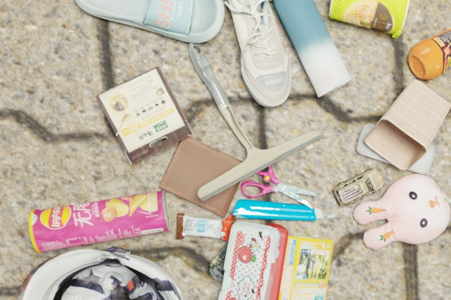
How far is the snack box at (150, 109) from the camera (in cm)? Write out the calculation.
Edge pixels: (125, 81), (162, 150)
Real size ≈ 12.7 cm
Size in the image = √((162 − 125)² + (150 − 81)²) = 78 px
Focal length ≈ 580 px
Distance from the camera = focal length × real size ÷ size in the image = 580 × 12.7 ÷ 78 = 94.4 cm
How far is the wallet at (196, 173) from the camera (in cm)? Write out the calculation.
Edge pixels: (170, 160), (237, 190)
Real size ≈ 12.2 cm
Size in the image = √((237 − 170)² + (190 − 160)²) = 73 px
Distance from the camera = focal length × real size ÷ size in the image = 580 × 12.2 ÷ 73 = 96.9 cm
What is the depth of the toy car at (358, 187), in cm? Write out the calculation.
Edge pixels: (334, 198), (382, 175)
Real size ≈ 9.0 cm
Size in the image = √((382 − 334)² + (198 − 175)²) = 53 px
Distance from the camera = focal length × real size ÷ size in the image = 580 × 9.0 ÷ 53 = 98.5 cm
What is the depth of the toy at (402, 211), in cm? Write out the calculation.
Edge pixels: (363, 241), (449, 206)
Real size ≈ 16.1 cm
Size in the image = √((449 − 363)² + (241 − 206)²) = 93 px
Distance from the camera = focal length × real size ÷ size in the image = 580 × 16.1 ÷ 93 = 100.4 cm
